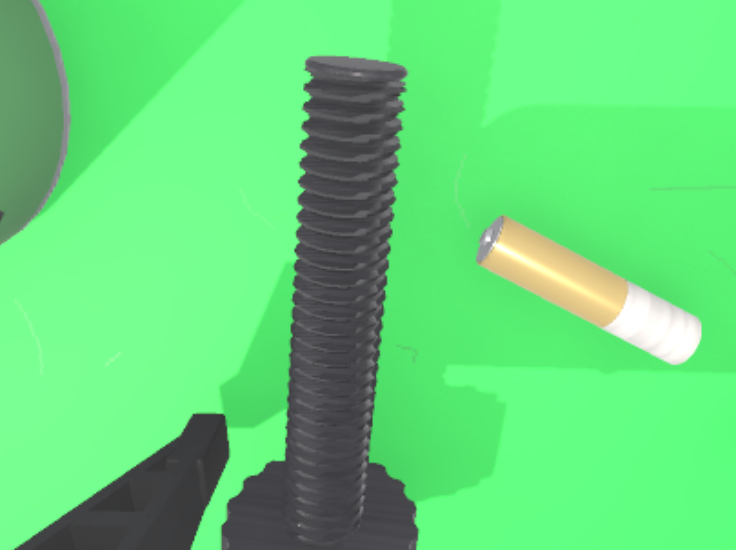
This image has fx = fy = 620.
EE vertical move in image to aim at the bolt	up
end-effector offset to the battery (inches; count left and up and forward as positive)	[-0.7, 1.5, -0.3]
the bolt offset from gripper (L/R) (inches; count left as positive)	1.1
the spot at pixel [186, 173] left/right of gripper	left
